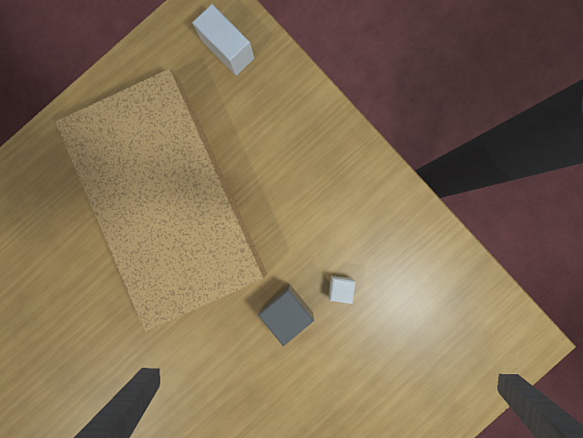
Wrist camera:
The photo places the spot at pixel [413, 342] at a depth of 14.1 inches.
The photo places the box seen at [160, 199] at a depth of 13.1 inches.
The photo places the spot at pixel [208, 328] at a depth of 14.4 inches.
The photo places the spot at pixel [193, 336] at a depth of 14.4 inches.
